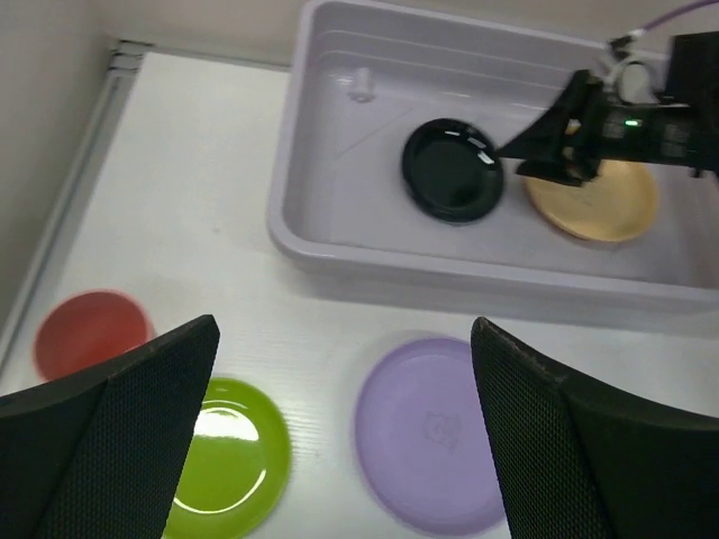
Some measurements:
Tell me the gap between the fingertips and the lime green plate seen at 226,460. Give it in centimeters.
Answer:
35 cm
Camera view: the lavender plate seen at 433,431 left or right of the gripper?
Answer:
right
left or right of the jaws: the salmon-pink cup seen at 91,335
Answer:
left
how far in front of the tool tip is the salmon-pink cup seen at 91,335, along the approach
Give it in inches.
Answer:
5 in
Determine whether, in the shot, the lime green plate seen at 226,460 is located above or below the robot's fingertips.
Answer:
below
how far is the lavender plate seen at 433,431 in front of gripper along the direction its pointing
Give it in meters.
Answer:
0.09 m
